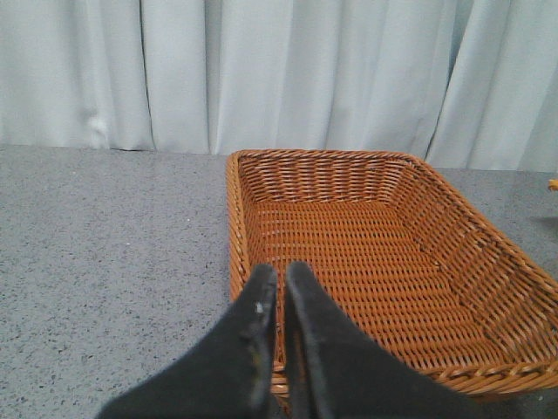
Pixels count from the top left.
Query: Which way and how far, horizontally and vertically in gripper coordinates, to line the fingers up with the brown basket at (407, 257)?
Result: Right 134 mm, then down 143 mm
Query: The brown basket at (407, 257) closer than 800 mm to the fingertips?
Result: Yes
